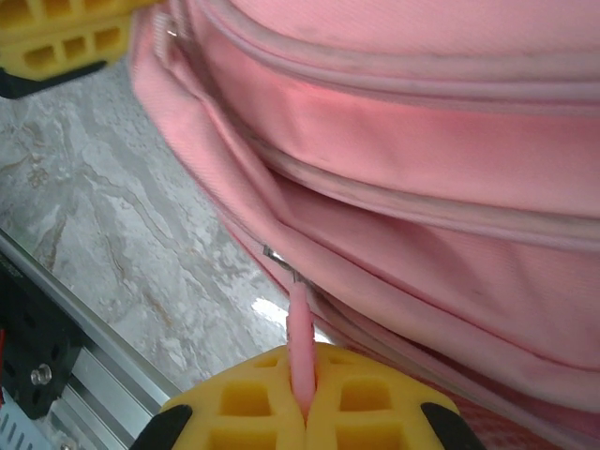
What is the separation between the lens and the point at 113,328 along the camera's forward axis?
0.768 ft

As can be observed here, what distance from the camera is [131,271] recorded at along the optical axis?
0.231 m

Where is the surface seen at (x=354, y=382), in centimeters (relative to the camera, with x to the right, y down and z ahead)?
(1.0, 3.1, 7.2)

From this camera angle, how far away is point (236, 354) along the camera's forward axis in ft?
0.643

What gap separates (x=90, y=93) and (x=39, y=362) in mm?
190

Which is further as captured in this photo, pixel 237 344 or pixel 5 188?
pixel 5 188

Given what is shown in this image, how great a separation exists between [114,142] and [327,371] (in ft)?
0.761

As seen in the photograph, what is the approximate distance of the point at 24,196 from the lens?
282 millimetres

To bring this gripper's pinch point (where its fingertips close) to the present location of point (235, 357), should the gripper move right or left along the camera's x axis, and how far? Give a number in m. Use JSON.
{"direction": "left", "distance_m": 0.037}

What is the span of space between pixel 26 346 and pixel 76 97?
18.0 centimetres

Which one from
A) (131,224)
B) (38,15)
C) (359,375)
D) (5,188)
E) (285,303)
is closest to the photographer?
(359,375)

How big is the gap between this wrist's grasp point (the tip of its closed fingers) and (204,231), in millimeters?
134

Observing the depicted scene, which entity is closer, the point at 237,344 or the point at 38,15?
the point at 38,15

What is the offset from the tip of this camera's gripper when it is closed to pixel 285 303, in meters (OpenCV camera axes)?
(-0.009, 0.004, 0.093)

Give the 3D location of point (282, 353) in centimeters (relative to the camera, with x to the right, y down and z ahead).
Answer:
(-0.5, 3.0, 8.5)

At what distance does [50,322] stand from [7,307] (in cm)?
4.8

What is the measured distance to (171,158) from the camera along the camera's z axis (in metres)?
0.225

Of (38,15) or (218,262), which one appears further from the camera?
(218,262)

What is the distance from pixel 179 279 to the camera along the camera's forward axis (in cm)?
21.5

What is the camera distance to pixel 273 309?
0.620 feet

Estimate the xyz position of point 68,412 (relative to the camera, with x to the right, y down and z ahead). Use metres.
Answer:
(-0.158, 0.127, 0.246)

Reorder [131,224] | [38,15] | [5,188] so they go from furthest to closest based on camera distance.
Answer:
[5,188], [131,224], [38,15]

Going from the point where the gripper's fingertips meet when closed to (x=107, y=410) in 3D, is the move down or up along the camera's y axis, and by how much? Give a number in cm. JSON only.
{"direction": "down", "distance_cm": 8.3}

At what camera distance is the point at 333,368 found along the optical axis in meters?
0.077

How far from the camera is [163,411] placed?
63 mm

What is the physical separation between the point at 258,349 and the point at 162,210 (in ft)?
0.337

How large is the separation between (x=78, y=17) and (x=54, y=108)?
0.686 feet
